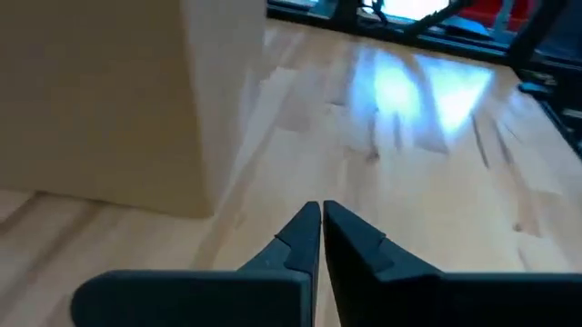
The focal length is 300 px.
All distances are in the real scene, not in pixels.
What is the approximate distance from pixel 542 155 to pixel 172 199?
421mm

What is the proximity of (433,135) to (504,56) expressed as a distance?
1.171 feet

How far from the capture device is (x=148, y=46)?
14.3 centimetres

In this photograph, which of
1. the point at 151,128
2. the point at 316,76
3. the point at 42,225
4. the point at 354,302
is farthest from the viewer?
the point at 316,76

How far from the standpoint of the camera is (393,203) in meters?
0.277

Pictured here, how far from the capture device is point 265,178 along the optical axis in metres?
0.282

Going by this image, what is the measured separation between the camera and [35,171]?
21.5 cm

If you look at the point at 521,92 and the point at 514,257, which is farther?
the point at 521,92

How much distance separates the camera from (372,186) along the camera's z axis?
289 millimetres

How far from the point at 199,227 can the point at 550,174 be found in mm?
383

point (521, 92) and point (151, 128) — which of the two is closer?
point (151, 128)

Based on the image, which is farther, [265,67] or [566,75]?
[566,75]

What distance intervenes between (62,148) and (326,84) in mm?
325

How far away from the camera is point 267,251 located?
0.069 metres

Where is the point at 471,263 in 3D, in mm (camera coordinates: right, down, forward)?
(145, 80, 238)

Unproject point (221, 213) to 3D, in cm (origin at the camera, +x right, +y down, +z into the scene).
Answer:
(-6.1, 4.0, 24.8)

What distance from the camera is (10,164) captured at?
213mm

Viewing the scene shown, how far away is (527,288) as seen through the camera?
33 millimetres

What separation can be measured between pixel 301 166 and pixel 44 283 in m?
0.218

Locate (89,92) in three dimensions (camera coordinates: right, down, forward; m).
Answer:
(-0.114, -0.041, 0.163)

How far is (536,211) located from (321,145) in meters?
0.224

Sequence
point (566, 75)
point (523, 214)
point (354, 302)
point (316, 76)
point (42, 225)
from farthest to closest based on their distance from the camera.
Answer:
1. point (566, 75)
2. point (316, 76)
3. point (523, 214)
4. point (42, 225)
5. point (354, 302)

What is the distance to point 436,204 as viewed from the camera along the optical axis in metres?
0.281
